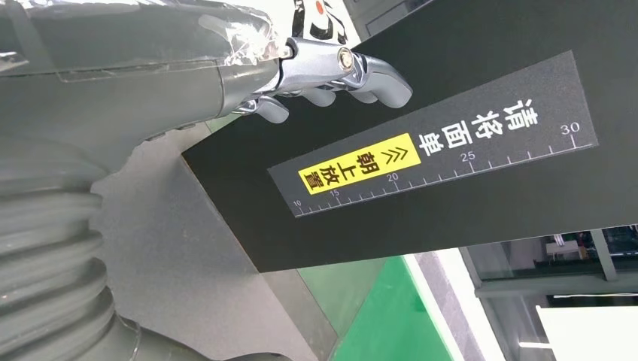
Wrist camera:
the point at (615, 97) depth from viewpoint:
13 cm.
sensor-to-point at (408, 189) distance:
19 cm.
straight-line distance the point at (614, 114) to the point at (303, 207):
17 cm.
